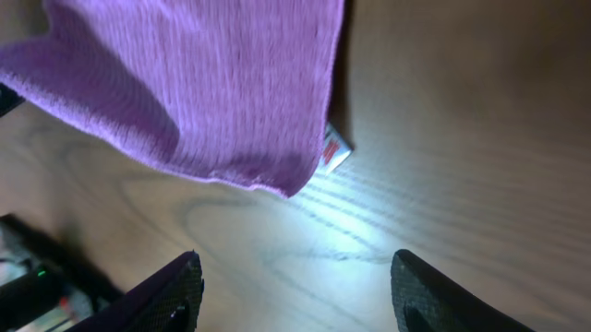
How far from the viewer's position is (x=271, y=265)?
9.32 inches

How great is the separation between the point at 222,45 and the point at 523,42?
16.2 centimetres

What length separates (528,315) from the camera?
0.154m

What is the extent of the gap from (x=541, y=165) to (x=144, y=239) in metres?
0.342

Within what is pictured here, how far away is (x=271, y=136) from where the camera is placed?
19.6cm

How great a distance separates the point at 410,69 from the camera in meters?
0.149

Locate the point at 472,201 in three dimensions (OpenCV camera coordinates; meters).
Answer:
(0.092, 0.019, 0.152)

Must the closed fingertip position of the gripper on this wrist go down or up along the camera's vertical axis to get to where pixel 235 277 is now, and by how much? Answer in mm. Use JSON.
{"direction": "down", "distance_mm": 64}

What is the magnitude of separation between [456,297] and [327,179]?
0.128 metres

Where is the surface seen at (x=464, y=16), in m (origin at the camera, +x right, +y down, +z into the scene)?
(0.076, -0.066, 0.132)

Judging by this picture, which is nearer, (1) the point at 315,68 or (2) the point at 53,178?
(1) the point at 315,68

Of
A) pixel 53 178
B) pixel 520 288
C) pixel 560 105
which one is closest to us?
pixel 560 105

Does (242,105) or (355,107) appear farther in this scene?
(242,105)

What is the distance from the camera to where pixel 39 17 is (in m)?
0.301

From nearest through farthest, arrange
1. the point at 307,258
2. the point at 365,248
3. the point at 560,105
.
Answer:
the point at 560,105 → the point at 365,248 → the point at 307,258

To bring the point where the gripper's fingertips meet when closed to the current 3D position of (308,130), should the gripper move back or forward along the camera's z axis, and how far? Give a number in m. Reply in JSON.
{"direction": "forward", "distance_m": 0.083}

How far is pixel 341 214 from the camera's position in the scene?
7.57 inches

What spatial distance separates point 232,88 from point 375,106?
9.7 centimetres

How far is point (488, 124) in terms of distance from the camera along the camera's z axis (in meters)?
0.139

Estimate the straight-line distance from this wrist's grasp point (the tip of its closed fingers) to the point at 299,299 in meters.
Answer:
0.153

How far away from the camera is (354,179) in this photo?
0.594 ft

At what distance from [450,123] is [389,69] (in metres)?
0.041

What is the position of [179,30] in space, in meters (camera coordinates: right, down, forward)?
(-0.081, -0.096, 0.212)

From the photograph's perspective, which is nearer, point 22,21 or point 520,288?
point 520,288

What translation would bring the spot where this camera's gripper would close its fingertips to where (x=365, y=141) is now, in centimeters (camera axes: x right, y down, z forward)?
(4.2, -4.8, 7.6)

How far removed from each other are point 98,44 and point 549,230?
1.136 feet

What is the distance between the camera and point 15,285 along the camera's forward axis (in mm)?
398
